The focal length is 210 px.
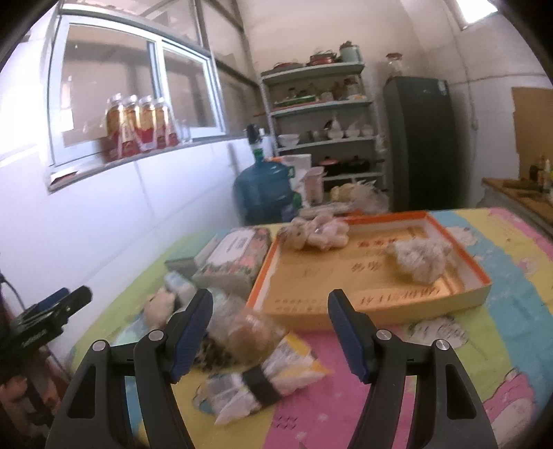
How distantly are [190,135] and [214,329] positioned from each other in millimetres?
737

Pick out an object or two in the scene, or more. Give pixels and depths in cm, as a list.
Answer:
- orange-rimmed cardboard tray (376,272): 27.2 cm
- pink plush (318,233): 35.7 cm
- white fluffy toy (419,259): 22.6 cm

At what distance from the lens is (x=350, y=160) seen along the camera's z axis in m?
1.870

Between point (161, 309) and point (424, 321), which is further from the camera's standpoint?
point (161, 309)

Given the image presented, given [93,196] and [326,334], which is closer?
[326,334]

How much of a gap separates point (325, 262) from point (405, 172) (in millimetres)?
1740

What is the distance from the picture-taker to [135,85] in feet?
1.610

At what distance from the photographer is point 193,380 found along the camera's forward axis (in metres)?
0.179

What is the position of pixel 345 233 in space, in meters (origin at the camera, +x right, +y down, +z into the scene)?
(0.127, -0.005, 0.356)

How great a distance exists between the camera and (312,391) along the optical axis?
0.151 m

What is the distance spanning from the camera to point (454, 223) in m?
0.328

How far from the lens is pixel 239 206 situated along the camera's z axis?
41.58 inches

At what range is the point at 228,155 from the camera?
3.242ft

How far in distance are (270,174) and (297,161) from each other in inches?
15.60

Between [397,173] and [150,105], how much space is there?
6.684 feet

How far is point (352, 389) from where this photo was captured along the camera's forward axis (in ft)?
0.466

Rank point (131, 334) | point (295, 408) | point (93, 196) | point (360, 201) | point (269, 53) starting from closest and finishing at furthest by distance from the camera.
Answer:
1. point (295, 408)
2. point (131, 334)
3. point (93, 196)
4. point (360, 201)
5. point (269, 53)

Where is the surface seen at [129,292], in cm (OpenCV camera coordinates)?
(-30.4, 12.0, 37.2)
